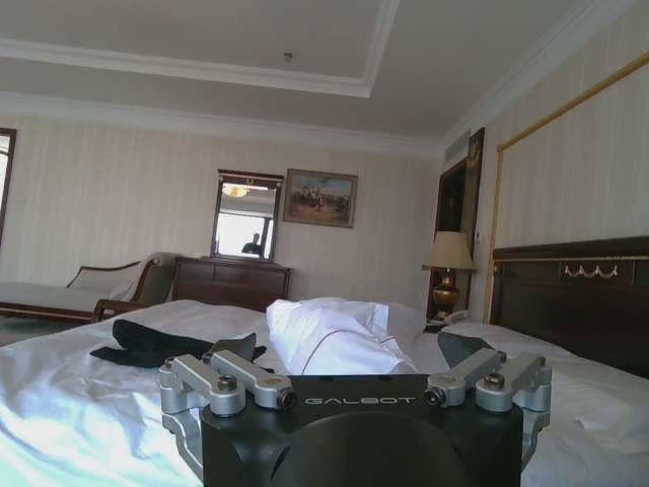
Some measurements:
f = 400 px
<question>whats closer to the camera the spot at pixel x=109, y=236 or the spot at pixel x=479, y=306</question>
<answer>The spot at pixel x=479, y=306.</answer>
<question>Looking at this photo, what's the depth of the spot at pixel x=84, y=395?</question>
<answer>0.88 m.</answer>
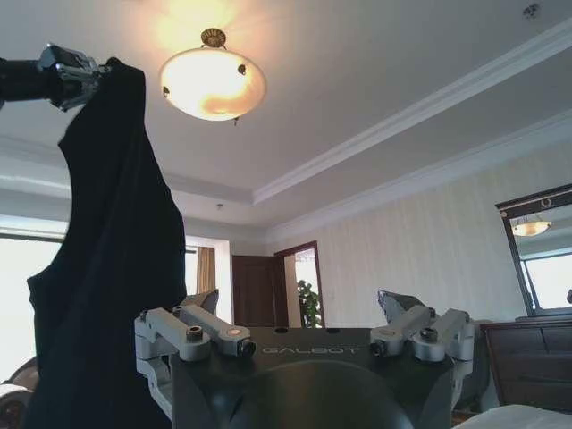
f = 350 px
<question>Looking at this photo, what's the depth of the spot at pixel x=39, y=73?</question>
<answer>0.43 m.</answer>
